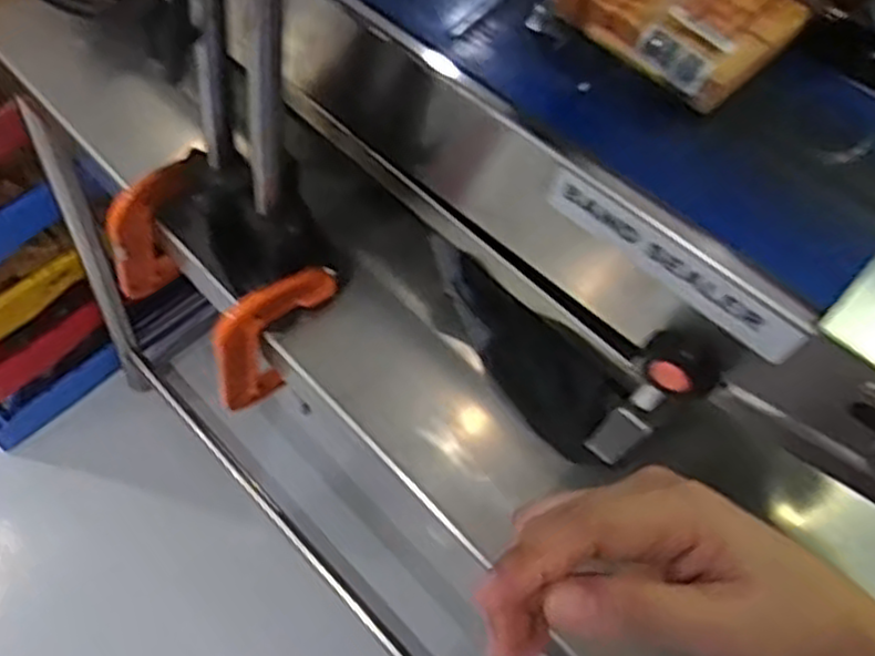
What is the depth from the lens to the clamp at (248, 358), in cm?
53.0
